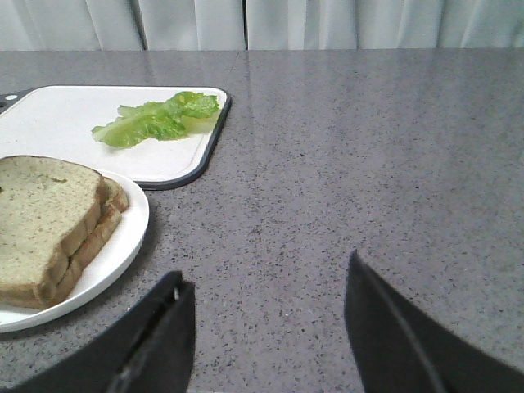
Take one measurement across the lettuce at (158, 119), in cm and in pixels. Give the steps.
Physical span ≈ 14.9 cm
Endpoints: (92, 135), (217, 106)
Apparent span = sqrt((217 - 92)^2 + (135 - 106)^2) = 128 px
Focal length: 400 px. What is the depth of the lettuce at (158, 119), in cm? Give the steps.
Depth = focal length * physical span / apparent span = 400 * 14.9 / 128 = 46.6 cm
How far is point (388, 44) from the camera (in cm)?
72.4
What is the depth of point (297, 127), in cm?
50.4
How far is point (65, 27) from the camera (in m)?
0.755
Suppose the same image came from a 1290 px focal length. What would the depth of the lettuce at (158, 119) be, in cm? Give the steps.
Depth = focal length * physical span / apparent span = 1290 * 14.9 / 128 = 150.2 cm
